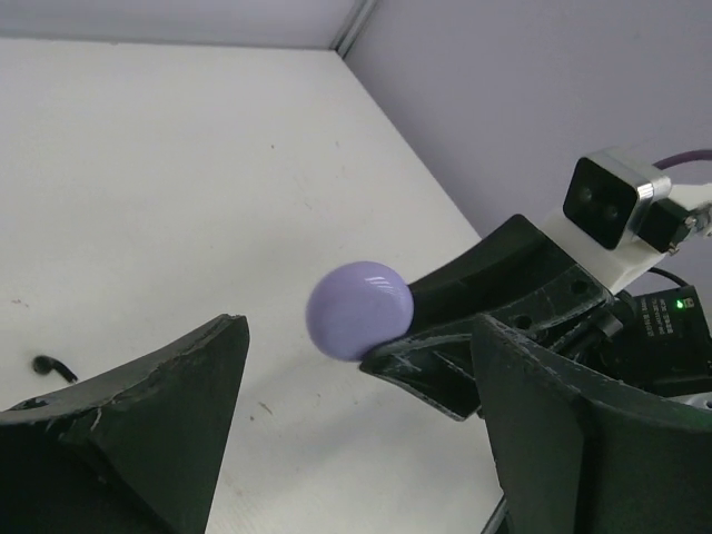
Tell me which of the surface at (506, 132) and the surface at (26, 241) sits nearer to the lens.
Answer:
the surface at (26, 241)
What's the camera's distance to the black earbud at (48, 365)?
Answer:
12.6 inches
Does the camera see the surface at (515, 263) at a greater distance than the surface at (184, 120)?
Answer:
nope
Guess how far the surface at (625, 158) is from the lens.
Answer:
8.8 inches
Estimate depth: the surface at (576, 286).
Answer:
8.3 inches
Need depth of the surface at (393, 490) from the camera.
Answer:
16.6 inches
